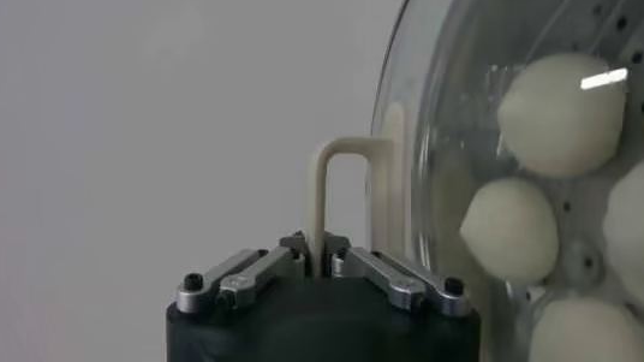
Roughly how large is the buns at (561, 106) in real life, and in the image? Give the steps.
True span ≈ 7.4 cm
Opposite edges: (552, 178), (568, 53)
Apparent span = √((568 - 552)² + (178 - 53)²) = 126 px
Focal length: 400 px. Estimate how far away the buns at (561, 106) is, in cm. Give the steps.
Depth = focal length · true span / apparent span = 400 · 7.4 / 126 = 23.5 cm
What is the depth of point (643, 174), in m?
0.161
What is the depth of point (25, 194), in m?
0.513
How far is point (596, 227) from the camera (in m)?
0.234
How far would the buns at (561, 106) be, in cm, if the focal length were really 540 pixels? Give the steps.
Depth = focal length · true span / apparent span = 540 · 7.4 / 126 = 31.7 cm
